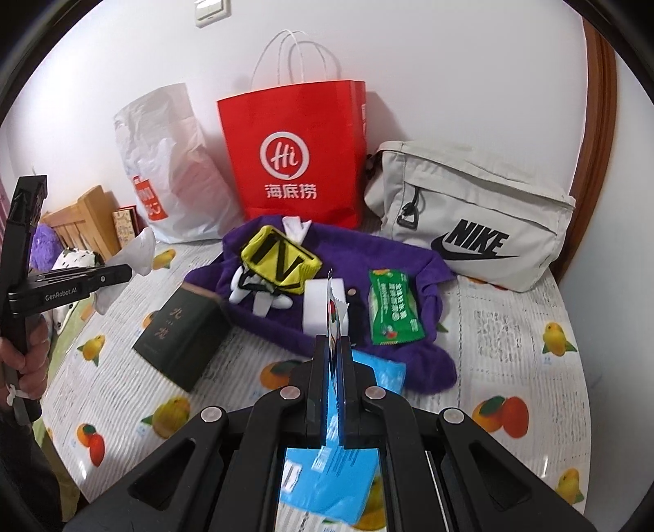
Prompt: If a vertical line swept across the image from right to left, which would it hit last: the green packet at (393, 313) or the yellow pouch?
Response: the yellow pouch

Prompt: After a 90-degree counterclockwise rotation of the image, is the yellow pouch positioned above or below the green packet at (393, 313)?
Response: below

